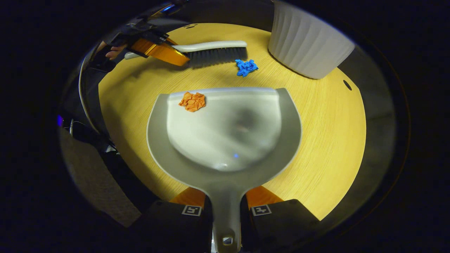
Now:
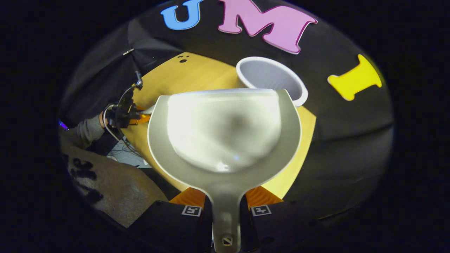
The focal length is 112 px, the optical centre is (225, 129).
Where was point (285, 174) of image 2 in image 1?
hidden
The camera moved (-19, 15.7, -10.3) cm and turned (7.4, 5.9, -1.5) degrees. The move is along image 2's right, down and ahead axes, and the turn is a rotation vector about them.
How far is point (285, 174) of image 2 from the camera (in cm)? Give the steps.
Match in image 1: hidden, so can't triangulate
Depth by eye ~ 38.9 cm
